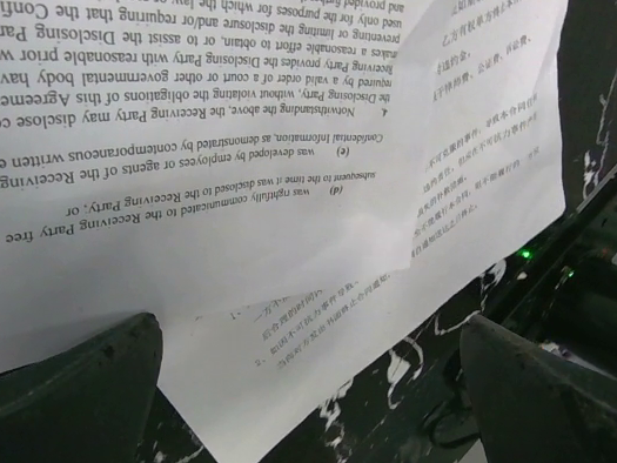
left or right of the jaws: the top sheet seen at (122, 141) It's left for the top sheet seen at (122, 141).
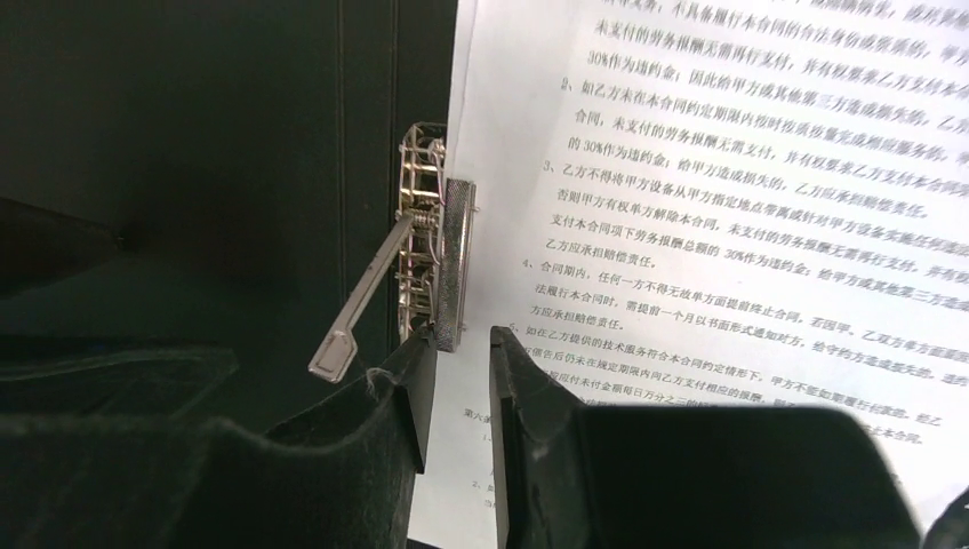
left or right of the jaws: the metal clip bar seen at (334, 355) It's left for the metal clip bar seen at (334, 355).
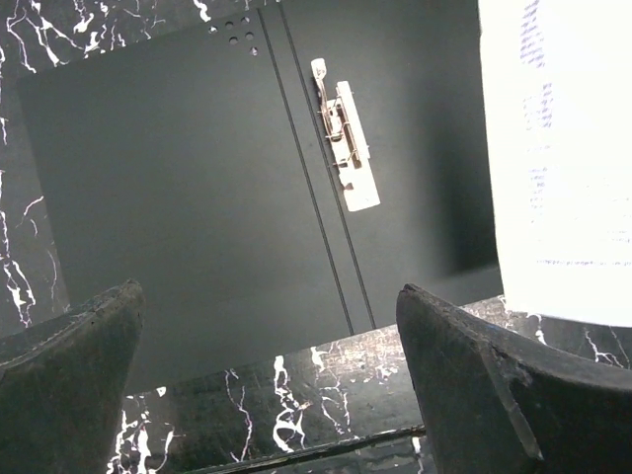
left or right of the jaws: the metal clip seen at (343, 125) It's right for the metal clip seen at (343, 125).
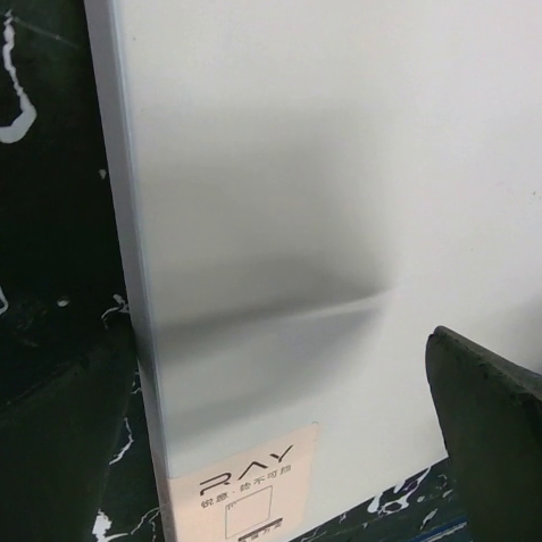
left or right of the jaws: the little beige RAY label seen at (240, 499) It's left for the little beige RAY label seen at (240, 499).
